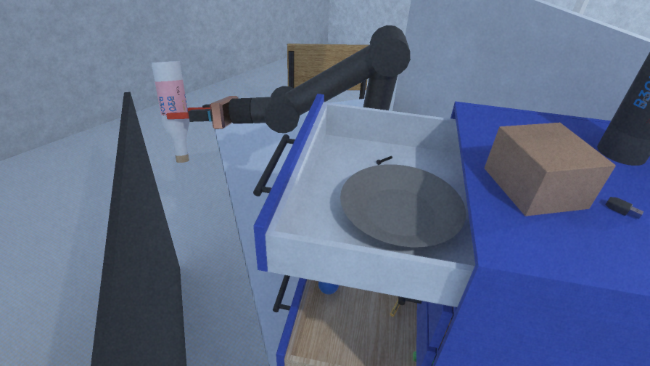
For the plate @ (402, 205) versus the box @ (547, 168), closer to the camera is the box.
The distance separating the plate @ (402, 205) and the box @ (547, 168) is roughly 20.5 centimeters.
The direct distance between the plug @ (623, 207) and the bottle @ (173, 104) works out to 83.6 centimeters.
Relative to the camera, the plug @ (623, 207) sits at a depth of 44.3 centimeters.
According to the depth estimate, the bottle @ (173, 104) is 88.8 centimeters from the camera.
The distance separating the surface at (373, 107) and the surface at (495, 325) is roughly 53.8 centimeters.
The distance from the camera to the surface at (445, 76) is 133.8 centimeters.
